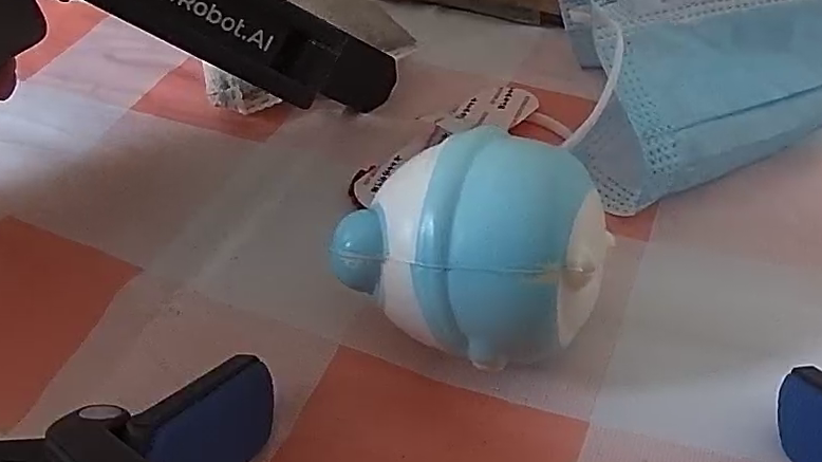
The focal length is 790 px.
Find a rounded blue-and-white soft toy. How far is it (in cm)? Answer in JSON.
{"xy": [481, 245], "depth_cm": 13.3}
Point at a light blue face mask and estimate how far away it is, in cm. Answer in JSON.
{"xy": [722, 59], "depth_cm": 20.6}
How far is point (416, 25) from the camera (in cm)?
27.0
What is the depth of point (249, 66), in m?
0.16
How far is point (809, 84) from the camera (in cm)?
21.6
